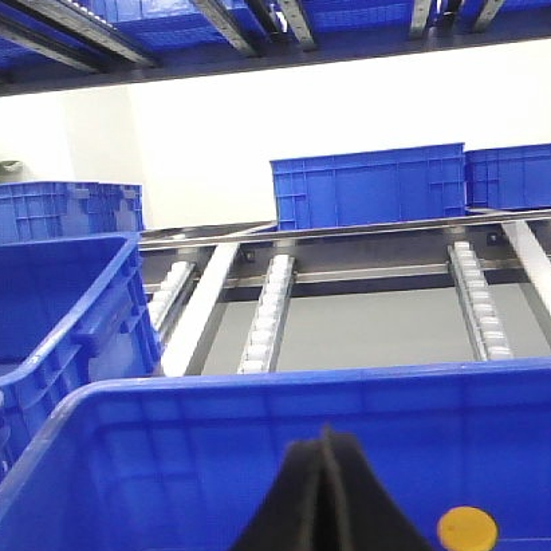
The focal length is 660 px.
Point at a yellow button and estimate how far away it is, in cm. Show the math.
Position in the image: (467, 530)
Edges: (437, 531), (496, 531)
Size in pixels = 496 − 437 = 59 px
Actual size ≈ 3.8 cm
Depth = focal length × actual size ÷ size in pixels = 660 × 3.8 ÷ 59 = 42.5 cm
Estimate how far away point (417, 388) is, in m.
0.461
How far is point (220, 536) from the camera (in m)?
0.535
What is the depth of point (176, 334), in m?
0.888
